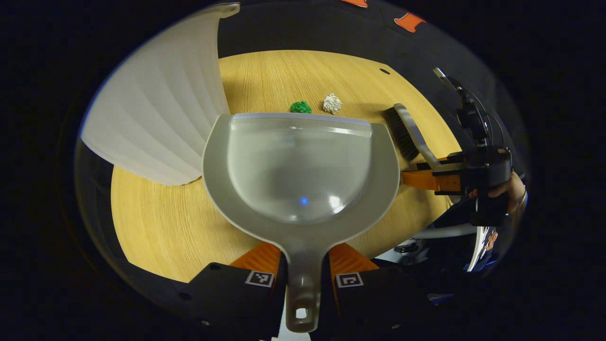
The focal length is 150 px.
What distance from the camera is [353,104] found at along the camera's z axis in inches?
11.12

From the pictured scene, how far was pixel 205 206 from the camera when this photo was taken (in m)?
0.179

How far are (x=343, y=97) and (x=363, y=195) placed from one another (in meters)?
0.264

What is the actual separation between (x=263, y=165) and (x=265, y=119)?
5.4cm

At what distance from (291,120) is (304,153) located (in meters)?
0.042

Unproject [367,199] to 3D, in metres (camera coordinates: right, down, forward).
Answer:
(0.061, 0.029, 0.132)

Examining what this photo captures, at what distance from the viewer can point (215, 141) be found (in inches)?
4.90

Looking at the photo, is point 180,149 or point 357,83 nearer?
point 180,149

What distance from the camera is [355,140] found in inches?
5.95

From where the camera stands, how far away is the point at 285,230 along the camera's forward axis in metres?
0.119

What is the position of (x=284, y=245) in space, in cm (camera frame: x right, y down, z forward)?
(-1.3, 6.1, 10.1)

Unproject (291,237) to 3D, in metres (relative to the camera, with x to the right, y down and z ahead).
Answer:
(-0.009, 0.058, 0.109)

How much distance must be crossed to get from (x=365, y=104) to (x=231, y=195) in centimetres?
32.9

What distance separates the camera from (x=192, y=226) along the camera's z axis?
0.544 feet

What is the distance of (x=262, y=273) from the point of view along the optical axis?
6.5 cm

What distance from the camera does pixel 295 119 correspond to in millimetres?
145

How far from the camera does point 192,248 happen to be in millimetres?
154

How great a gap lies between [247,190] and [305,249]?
8.1cm

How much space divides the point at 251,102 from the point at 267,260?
0.939 feet

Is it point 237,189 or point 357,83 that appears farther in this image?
point 357,83

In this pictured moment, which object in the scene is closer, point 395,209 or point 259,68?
point 395,209

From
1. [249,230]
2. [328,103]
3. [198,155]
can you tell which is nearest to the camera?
[249,230]

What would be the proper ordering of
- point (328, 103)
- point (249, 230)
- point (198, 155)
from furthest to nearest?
point (328, 103)
point (198, 155)
point (249, 230)
